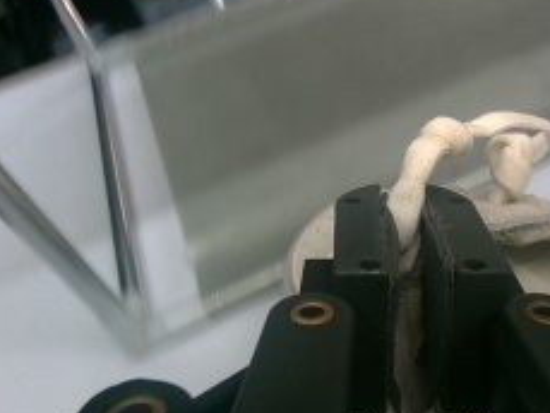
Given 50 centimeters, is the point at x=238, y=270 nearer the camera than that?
yep
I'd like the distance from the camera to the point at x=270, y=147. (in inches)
11.4
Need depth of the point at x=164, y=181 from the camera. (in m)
0.298
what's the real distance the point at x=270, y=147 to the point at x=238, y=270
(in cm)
8.2
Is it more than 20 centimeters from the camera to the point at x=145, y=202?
yep
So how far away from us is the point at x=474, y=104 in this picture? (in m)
0.266
